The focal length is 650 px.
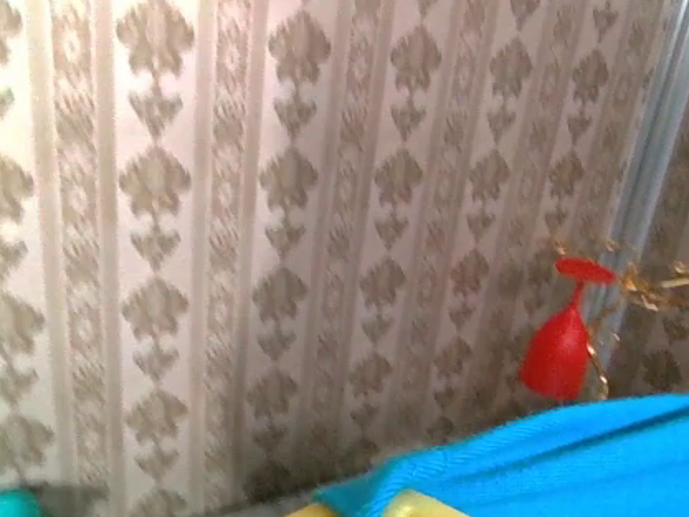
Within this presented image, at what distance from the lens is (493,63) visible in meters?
0.768

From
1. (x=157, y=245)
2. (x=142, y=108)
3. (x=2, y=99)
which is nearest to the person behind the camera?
(x=2, y=99)

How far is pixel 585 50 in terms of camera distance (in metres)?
0.830

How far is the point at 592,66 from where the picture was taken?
846 millimetres

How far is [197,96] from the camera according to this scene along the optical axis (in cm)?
61.8

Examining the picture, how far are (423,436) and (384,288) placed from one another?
0.279 meters

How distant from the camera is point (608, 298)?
1012mm

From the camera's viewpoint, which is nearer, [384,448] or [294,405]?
[294,405]

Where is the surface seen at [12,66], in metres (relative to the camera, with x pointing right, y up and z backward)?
(-0.271, 0.156, -0.537)

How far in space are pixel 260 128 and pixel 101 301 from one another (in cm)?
23.5

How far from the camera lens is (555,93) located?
83.3cm

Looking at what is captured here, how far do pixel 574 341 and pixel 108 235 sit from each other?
0.563 metres

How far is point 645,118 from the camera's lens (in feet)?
3.045

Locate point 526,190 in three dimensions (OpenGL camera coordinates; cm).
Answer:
(24.7, 9.2, -87.3)

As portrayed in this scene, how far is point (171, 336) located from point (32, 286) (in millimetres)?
149

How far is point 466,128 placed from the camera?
2.578 feet

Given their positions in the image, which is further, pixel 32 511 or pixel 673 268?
pixel 673 268

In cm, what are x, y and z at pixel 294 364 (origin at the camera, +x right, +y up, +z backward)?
(-6.1, -13.1, -79.1)

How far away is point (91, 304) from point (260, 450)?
29.8cm

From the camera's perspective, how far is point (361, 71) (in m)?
0.691

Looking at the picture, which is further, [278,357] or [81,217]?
[278,357]

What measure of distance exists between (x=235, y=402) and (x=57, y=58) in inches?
16.50

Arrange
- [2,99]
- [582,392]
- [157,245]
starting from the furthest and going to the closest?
[582,392]
[157,245]
[2,99]
